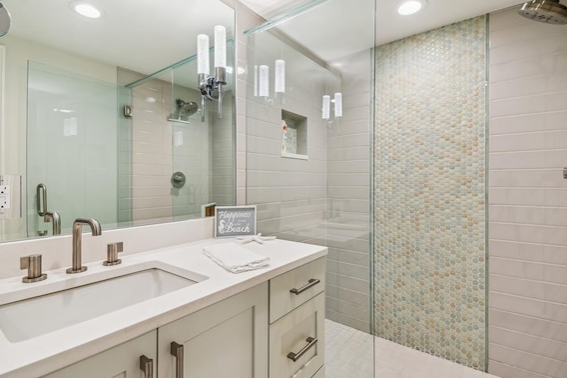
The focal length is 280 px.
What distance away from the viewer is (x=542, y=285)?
5.59 feet

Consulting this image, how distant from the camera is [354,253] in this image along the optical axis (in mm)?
1564

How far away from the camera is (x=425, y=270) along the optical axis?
2.11 m

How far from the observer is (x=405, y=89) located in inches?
86.7

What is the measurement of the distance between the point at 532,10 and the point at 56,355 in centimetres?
210

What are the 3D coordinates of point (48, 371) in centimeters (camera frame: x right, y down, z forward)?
(-42, 32, 50)

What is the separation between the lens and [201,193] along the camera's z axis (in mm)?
1578

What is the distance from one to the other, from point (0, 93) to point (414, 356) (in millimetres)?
2694

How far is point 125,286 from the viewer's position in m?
1.02

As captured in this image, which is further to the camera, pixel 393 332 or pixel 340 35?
pixel 393 332

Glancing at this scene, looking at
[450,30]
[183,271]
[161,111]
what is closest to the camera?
[183,271]

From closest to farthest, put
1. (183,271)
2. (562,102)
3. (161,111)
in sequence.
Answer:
(183,271), (161,111), (562,102)

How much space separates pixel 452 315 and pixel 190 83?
231cm

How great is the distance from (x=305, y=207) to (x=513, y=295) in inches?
56.8

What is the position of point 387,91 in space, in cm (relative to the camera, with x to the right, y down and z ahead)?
(87, -82, 229)

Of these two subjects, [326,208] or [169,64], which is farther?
[326,208]

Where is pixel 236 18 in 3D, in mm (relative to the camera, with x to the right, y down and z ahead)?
(-295, -1063, 1692)

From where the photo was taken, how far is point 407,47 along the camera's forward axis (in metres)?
2.18

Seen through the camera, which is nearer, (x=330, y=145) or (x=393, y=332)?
(x=330, y=145)

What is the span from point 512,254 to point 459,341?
0.71m

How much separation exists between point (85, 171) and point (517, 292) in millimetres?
2484

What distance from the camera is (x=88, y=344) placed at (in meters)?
0.54

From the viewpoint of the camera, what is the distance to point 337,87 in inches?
62.4
